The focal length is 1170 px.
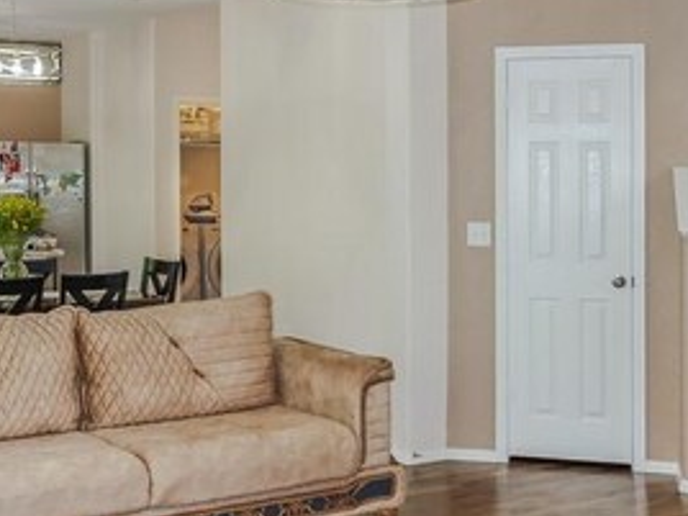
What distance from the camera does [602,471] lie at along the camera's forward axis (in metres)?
5.95

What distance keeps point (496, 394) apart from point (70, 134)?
20.1ft

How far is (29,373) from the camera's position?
432 cm

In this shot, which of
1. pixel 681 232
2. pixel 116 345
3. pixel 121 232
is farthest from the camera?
pixel 121 232

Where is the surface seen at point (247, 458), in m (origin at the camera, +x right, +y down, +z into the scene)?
(-0.36, 0.74, 4.27)

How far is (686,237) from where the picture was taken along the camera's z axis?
5653 mm

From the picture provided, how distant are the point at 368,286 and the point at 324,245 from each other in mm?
434

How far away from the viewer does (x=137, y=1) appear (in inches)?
344

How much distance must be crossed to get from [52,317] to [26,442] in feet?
1.86

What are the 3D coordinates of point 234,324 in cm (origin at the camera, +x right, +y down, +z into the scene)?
(-46, 28, 491)

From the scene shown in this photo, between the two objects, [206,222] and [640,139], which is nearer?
[640,139]

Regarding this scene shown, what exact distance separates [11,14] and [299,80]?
3.63 m

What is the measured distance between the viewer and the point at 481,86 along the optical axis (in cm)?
605

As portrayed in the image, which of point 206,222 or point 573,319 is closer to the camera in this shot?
point 573,319

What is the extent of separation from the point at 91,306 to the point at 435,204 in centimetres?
204

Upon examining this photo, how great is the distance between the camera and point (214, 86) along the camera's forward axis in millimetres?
9585

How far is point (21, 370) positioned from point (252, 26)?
321 centimetres

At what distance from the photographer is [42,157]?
33.5ft

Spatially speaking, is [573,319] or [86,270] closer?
[573,319]

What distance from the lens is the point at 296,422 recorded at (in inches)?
178

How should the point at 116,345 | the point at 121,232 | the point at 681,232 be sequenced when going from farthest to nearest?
the point at 121,232
the point at 681,232
the point at 116,345

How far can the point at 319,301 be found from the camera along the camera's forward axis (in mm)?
6559

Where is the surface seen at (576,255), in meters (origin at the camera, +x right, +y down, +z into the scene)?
(1.16, -0.01, 6.01)
